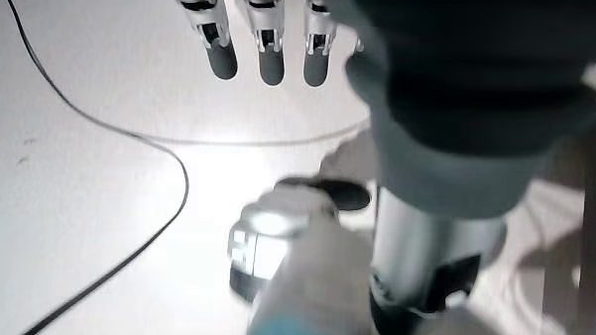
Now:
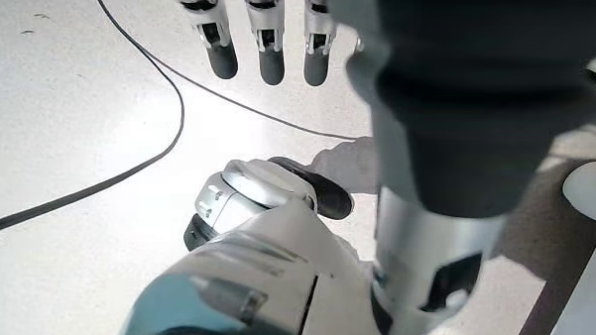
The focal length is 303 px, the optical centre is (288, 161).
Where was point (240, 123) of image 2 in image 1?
[238, 160]
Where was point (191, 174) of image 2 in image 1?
[214, 225]
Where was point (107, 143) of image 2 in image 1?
[129, 228]
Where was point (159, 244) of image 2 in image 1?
[211, 301]
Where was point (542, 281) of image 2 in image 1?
[583, 188]
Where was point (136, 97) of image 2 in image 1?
[138, 177]
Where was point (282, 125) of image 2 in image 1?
[276, 146]
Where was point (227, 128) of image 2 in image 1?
[229, 169]
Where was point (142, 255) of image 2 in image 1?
[200, 318]
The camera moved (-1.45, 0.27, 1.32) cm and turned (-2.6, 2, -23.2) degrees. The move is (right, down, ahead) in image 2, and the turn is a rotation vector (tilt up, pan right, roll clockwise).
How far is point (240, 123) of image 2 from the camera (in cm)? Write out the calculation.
In image 1: (238, 160)
Lens distortion: small
Without the rotation = (238, 160) rotated by (2.6, -2, 23.2) degrees = (234, 125)
Disparity in x = 234 - 240 = -6 px, too small to triangulate
Depth ~ 67.0 cm
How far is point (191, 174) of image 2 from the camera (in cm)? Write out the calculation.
In image 1: (214, 225)
Lens distortion: small
Without the rotation = (214, 225) rotated by (2.6, -2, 23.2) degrees = (187, 175)
Disparity in x = 187 - 191 = -4 px, too small to triangulate
Depth ~ 68.1 cm
